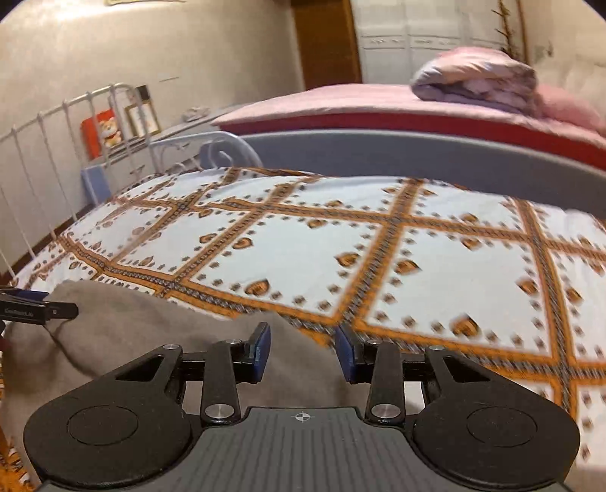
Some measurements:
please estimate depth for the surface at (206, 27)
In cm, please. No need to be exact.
Somewhere near 212 cm.
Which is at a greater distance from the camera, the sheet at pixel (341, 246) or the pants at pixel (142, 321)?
The sheet, by depth.
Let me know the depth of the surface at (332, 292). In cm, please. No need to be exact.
About 26 cm.
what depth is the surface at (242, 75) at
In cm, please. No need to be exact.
Maybe 279 cm.
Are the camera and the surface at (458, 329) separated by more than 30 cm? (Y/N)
N
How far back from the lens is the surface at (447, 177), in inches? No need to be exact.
About 33 in.
